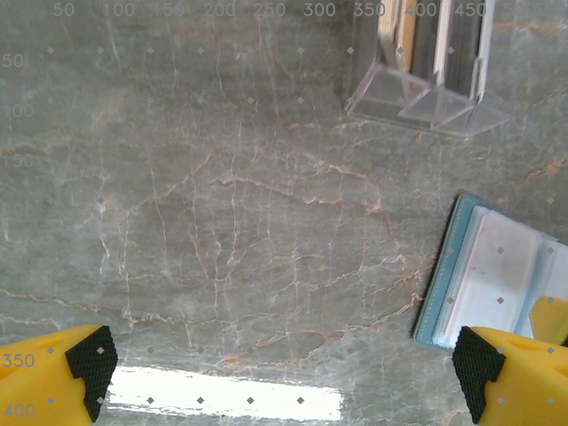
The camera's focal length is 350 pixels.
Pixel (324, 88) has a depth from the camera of 201 mm.
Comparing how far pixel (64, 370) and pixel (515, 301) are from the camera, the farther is pixel (515, 301).
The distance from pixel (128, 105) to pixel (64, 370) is 132 mm.
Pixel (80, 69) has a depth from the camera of 162 mm.
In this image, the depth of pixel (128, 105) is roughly 169 mm.
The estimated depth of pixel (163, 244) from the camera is 178 mm.
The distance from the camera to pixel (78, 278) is 167 mm.
